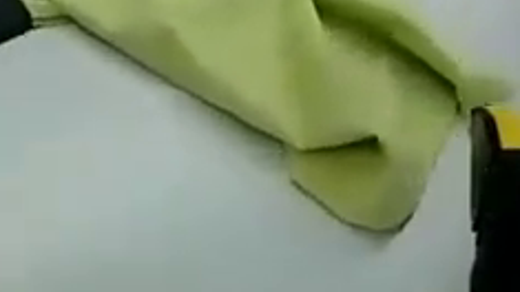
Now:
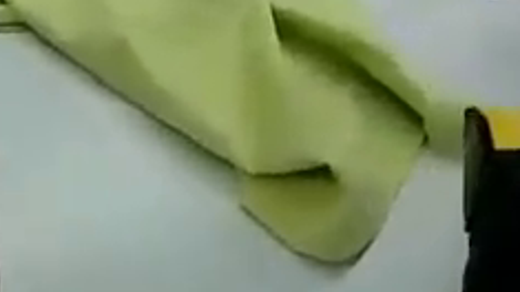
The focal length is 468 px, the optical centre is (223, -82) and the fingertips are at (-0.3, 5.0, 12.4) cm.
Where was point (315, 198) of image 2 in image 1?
[363, 169]
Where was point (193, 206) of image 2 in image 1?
[240, 184]
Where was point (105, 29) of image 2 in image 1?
[148, 18]
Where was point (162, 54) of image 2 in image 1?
[206, 38]
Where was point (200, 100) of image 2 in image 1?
[245, 81]
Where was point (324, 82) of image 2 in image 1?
[362, 57]
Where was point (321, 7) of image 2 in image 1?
out of view
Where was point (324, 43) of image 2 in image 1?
[358, 18]
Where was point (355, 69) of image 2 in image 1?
[389, 43]
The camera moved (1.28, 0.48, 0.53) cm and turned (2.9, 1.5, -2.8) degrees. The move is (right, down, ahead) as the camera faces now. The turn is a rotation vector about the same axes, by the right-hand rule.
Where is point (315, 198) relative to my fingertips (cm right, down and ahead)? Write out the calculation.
Same point in image 1: (363, 169)
Lens distortion: too large to triangulate
Depth: about 17.6 cm
Right of the camera: about 4.0 cm
Down from the camera: about 12.3 cm
Offset = (right, down, depth) - fingertips = (4.0, 12.3, 17.6) - (-0.3, 5.0, 12.4) = (4.3, 7.3, 5.2) cm
Is that point where the fingertips would close? no
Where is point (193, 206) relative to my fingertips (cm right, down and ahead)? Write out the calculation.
Same point in image 1: (240, 184)
Lens distortion: too large to triangulate
Depth: about 17.7 cm
Right of the camera: about -1.3 cm
Down from the camera: about 12.7 cm
Offset = (right, down, depth) - fingertips = (-1.3, 12.7, 17.7) - (-0.3, 5.0, 12.4) = (-1.0, 7.7, 5.3) cm
Is that point where the fingertips would close? no
